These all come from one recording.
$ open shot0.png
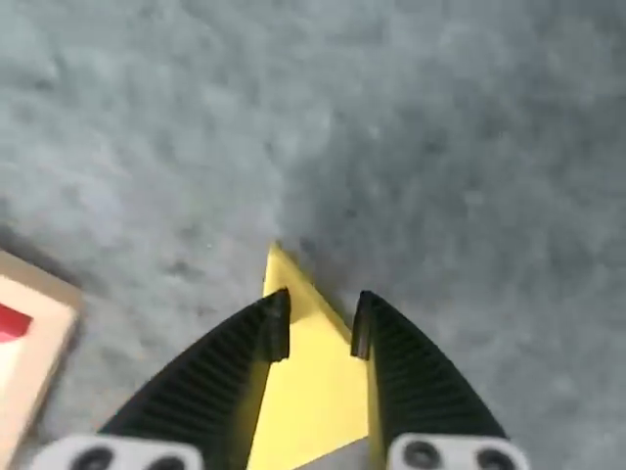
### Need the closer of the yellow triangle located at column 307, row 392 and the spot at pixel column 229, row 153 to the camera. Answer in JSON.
{"result": "spot at pixel column 229, row 153"}

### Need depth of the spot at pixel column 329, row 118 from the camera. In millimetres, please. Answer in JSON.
{"result_mm": 98}

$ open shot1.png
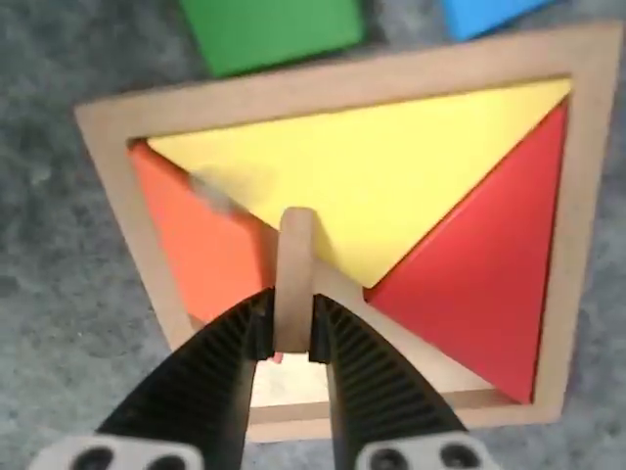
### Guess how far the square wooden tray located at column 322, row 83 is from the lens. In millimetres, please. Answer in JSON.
{"result_mm": 104}

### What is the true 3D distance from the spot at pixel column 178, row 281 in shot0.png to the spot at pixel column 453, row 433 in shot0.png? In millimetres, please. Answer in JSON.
{"result_mm": 77}

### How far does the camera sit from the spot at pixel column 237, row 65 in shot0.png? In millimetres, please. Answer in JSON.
{"result_mm": 94}

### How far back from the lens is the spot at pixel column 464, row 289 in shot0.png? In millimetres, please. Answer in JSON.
{"result_mm": 116}

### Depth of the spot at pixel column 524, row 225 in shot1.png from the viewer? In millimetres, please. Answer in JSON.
{"result_mm": 117}

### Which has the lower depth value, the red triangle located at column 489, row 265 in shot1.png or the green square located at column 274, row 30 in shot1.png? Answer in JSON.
{"result": "green square"}

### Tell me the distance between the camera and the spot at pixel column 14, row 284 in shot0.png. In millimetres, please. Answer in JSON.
{"result_mm": 108}

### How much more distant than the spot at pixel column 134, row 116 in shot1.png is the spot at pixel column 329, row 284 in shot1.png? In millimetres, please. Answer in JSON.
{"result_mm": 28}

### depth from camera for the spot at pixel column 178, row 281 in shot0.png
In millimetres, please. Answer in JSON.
{"result_mm": 119}

